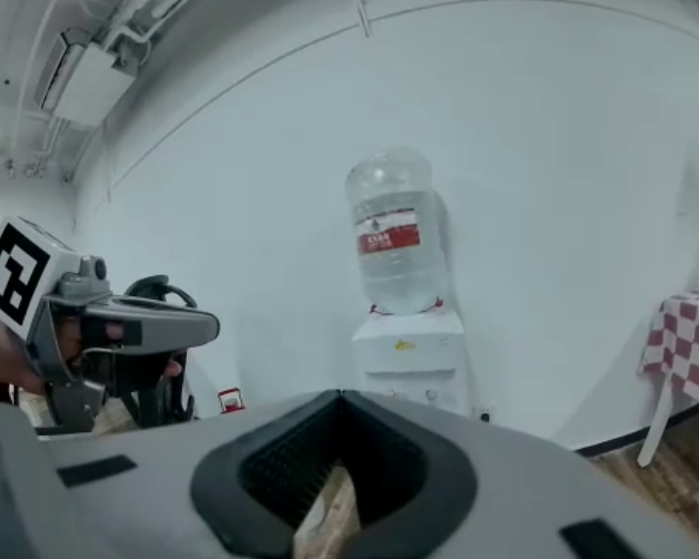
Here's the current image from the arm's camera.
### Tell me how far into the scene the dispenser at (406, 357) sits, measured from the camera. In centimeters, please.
~57 centimeters

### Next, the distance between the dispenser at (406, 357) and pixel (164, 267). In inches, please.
~60 inches

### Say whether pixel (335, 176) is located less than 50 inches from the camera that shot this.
yep

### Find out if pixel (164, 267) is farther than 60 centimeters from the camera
yep

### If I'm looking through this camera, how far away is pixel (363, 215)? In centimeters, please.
~63 centimeters

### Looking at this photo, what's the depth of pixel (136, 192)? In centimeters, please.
~134 centimeters

